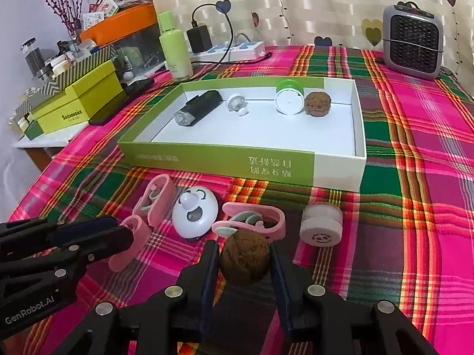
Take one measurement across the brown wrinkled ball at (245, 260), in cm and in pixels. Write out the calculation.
Actual size ≈ 2.9 cm
Edge pixels: (245, 229), (245, 285)
Apparent size = 285 - 229 = 56 px
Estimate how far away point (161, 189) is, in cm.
19.3
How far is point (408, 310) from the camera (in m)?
0.098
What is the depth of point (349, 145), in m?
0.202
